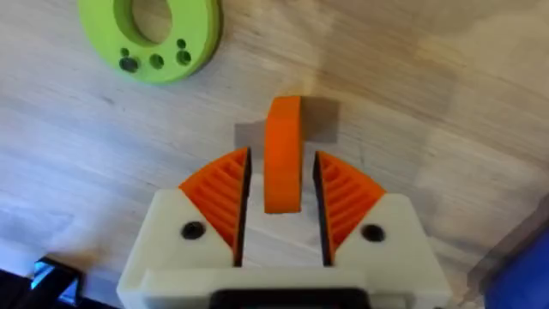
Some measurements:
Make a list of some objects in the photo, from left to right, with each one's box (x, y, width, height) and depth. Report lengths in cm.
1. green ring: [78, 0, 143, 83]; 20.1 cm
2. orange block: [264, 96, 39, 118]; 16.2 cm

